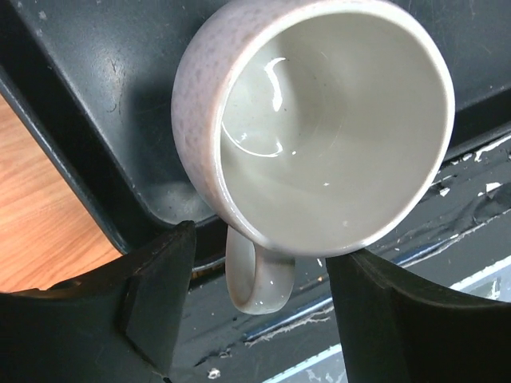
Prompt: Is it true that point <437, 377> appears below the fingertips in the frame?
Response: Yes.

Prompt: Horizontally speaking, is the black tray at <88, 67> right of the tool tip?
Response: No.

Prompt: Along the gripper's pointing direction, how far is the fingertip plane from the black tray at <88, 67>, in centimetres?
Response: 5.1 centimetres.

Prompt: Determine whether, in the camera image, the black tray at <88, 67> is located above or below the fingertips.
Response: Above.

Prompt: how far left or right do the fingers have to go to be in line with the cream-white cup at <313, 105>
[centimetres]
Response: 2.5 centimetres right.

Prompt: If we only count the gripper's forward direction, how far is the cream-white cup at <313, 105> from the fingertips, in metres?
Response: 0.048 metres.

